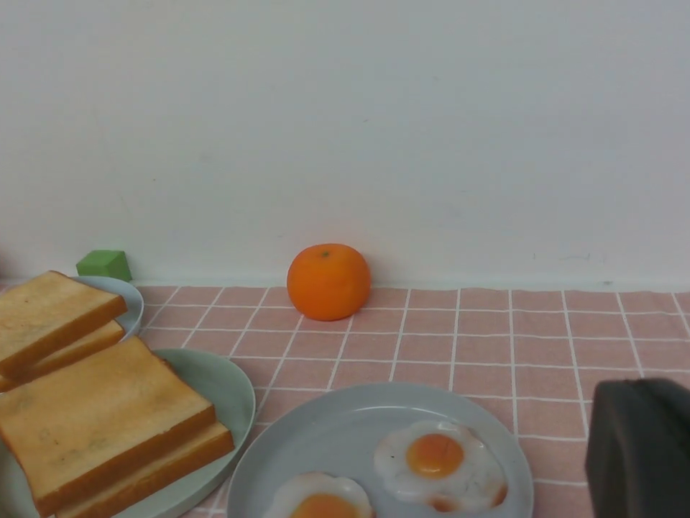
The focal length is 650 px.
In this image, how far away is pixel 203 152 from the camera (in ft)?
2.020

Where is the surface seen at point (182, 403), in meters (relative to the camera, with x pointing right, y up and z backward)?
(-0.110, -0.098, -0.450)

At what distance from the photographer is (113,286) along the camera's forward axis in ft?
2.159

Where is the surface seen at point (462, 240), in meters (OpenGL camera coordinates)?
(0.111, 0.017, -0.608)

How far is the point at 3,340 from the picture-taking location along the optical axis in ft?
1.821

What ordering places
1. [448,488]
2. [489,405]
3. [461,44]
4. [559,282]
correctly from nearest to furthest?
[448,488] < [489,405] < [461,44] < [559,282]

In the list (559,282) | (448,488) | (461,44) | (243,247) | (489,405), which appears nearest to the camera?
(448,488)

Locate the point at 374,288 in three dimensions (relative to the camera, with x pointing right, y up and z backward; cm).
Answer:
(2.9, -2.9, -64.5)

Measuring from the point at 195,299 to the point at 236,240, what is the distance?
0.073 m

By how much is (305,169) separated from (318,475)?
0.946 feet

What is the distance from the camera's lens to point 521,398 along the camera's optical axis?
0.480 meters

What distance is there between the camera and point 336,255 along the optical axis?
58.9cm

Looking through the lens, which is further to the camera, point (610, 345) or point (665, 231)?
point (665, 231)

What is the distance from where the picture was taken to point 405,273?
63.9cm

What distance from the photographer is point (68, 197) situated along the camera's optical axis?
0.671 metres

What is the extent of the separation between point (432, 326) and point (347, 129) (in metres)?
0.190

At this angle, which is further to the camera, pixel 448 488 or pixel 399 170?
pixel 399 170

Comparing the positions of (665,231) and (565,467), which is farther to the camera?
(665,231)

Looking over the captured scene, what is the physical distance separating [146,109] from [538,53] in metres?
0.345

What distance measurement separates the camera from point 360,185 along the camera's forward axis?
0.601m

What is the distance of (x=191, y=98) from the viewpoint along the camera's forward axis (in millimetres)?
589

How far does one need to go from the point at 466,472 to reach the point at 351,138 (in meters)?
0.304

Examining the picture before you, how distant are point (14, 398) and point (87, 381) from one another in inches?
1.86
